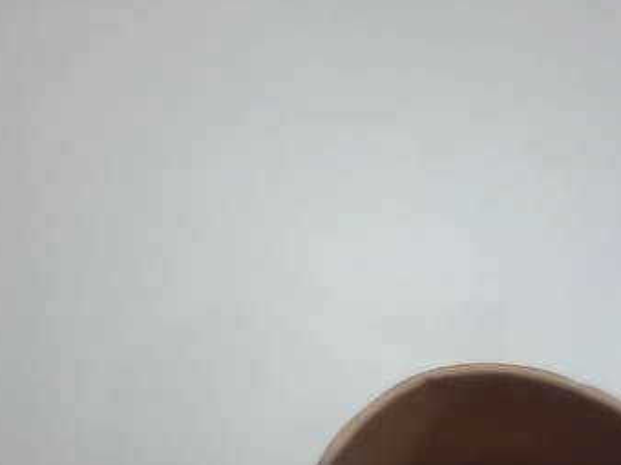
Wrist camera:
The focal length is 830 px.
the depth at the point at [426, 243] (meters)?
0.285 m.
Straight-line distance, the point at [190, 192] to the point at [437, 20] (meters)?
0.120 m.
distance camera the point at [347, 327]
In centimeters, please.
27.4 cm.
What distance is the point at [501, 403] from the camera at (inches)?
6.6 in.
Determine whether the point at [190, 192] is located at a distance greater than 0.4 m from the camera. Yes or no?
No.
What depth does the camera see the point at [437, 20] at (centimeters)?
33.7 cm.
